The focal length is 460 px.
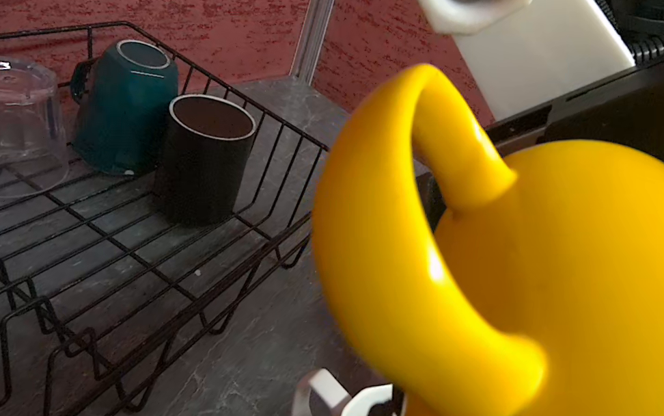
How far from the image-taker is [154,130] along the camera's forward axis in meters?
0.506

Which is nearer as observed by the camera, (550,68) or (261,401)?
(550,68)

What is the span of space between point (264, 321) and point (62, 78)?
395mm

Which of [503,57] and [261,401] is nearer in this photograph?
[503,57]

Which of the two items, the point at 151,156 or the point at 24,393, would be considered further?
the point at 151,156

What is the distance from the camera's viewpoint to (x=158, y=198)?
1.642 ft

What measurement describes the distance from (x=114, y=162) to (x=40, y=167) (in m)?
0.060

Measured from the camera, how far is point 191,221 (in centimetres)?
49.8

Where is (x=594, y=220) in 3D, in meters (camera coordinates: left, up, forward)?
(-0.040, -0.002, 0.064)

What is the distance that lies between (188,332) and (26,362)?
0.108 meters

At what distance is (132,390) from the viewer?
1.265 feet

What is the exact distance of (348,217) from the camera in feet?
0.172

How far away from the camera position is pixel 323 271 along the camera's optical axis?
5.5 cm

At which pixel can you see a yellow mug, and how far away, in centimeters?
(646, 359), 5.0 centimeters

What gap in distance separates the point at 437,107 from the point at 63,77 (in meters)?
0.658

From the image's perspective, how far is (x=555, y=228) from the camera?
2.60 inches

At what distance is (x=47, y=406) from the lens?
0.359m

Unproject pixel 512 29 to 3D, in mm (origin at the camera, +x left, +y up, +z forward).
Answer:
(-58, 53, 135)
